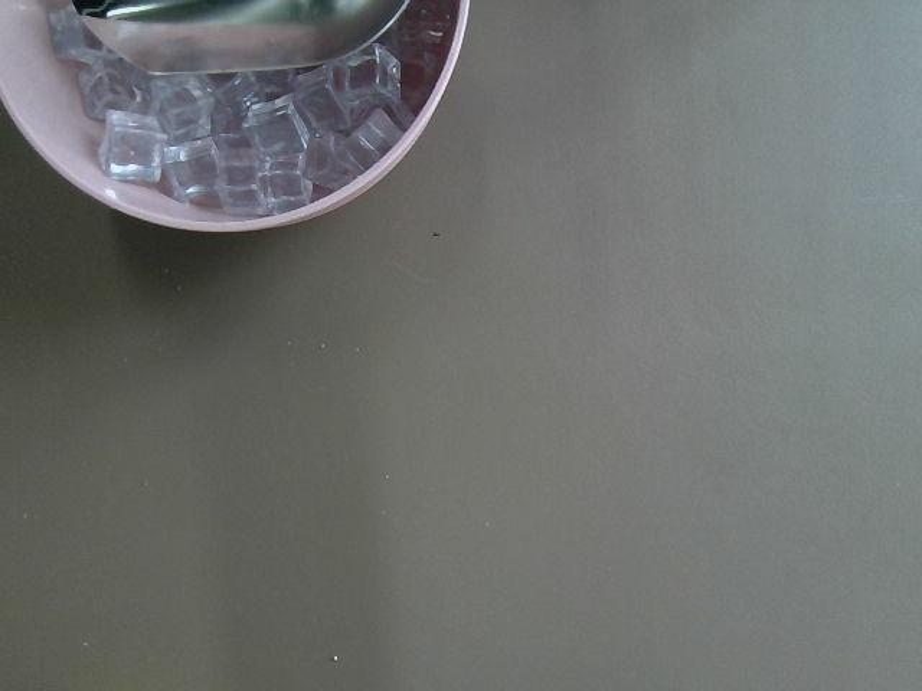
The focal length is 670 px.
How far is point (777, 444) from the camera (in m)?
0.355
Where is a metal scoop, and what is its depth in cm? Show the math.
Position in the image: (159, 35)
Opposite edges: (98, 36), (378, 36)
Apparent size = 378 - 98 = 280 px
Real size ≈ 11.9 cm
Depth = focal length * real size / apparent size = 670 * 11.9 / 280 = 28.5 cm
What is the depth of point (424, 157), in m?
0.357
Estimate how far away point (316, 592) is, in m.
0.361
